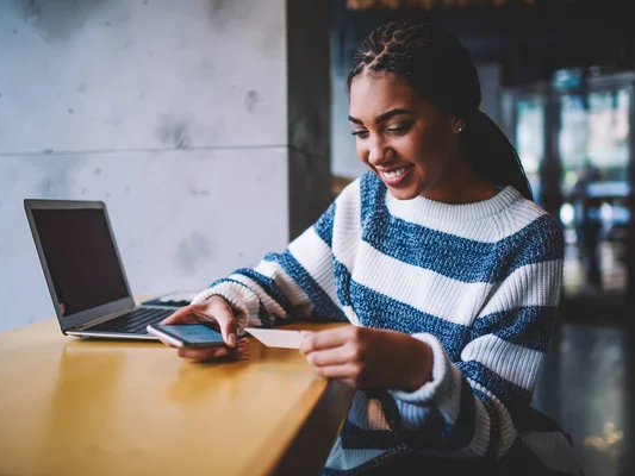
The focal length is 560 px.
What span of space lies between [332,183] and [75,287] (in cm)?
155

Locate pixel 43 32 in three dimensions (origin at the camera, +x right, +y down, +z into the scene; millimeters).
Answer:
(-924, -693, 1869)

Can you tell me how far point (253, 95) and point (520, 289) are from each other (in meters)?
1.12

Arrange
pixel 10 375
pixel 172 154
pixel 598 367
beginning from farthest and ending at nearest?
pixel 598 367, pixel 172 154, pixel 10 375

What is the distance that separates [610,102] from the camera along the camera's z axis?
779cm

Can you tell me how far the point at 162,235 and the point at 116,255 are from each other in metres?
0.43

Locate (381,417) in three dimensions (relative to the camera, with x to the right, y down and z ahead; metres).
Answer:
(0.12, 0.35, 1.08)

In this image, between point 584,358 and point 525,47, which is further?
point 525,47

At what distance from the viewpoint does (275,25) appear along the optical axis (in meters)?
1.77

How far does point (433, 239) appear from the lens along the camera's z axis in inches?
46.4

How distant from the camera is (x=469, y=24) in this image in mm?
6866

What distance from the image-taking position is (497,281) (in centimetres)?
106

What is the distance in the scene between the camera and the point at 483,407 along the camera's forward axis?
0.86 m

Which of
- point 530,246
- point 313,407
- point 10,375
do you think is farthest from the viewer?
point 530,246

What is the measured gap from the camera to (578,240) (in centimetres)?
787

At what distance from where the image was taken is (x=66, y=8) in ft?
6.11

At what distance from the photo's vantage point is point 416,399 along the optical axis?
0.77 meters

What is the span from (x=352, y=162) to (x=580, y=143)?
3431 millimetres

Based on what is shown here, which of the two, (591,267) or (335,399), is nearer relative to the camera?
(335,399)

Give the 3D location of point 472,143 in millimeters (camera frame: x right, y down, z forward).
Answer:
(340, -208, 1225)

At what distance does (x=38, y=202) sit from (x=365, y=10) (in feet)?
20.6

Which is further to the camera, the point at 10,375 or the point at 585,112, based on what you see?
the point at 585,112

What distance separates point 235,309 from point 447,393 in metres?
0.53
